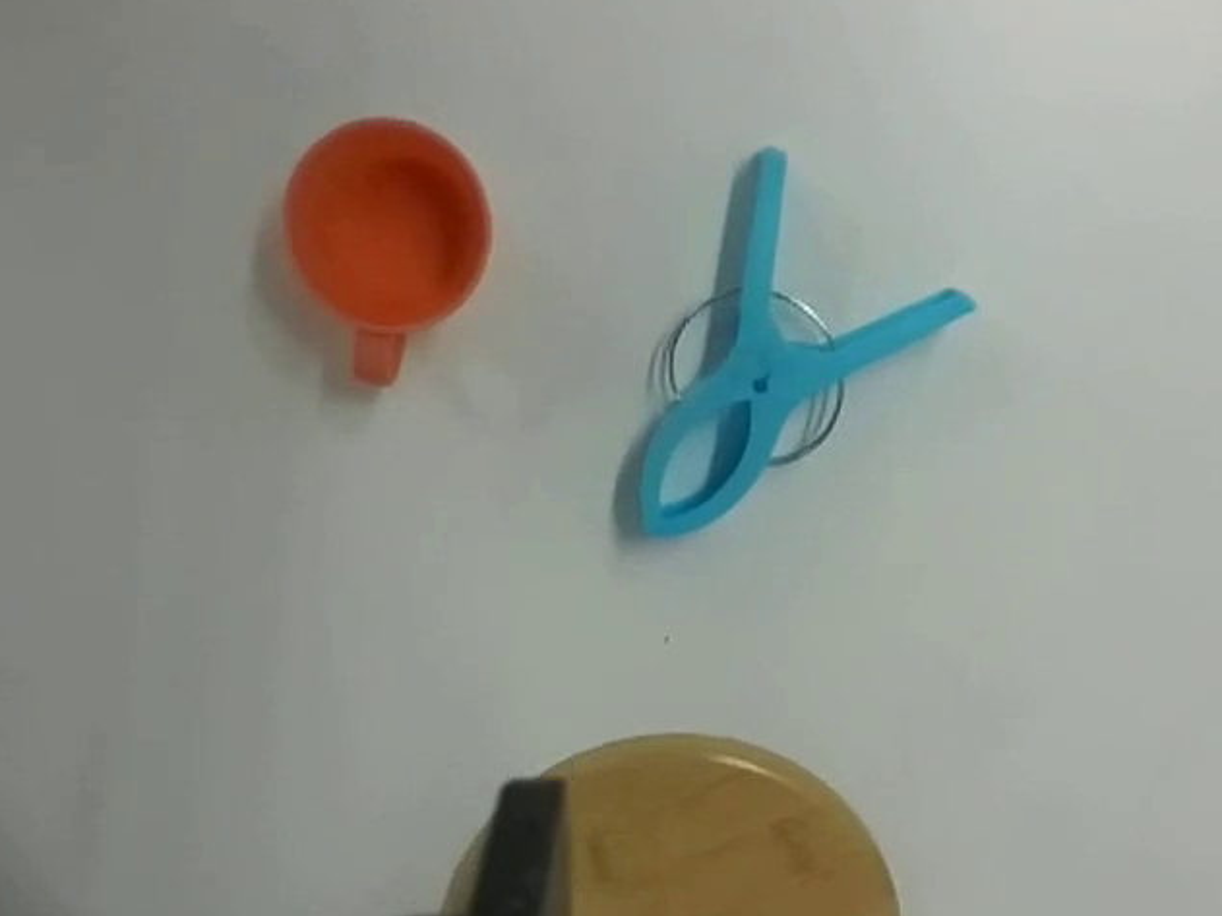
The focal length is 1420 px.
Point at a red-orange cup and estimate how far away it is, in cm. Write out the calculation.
Position in the image: (388, 225)
Edges: (332, 130), (440, 322)
Size in pixels = √((440 - 332)² + (322 - 130)²) = 220 px
Physical size ≈ 6.0 cm
Distance from the camera = focal length × physical size / size in pixels = 1420 × 6.0 / 220 = 38.7 cm
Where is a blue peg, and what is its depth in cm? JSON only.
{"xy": [793, 365], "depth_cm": 44.0}
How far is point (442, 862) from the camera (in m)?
0.507
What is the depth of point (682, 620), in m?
0.479
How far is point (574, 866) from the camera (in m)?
0.490
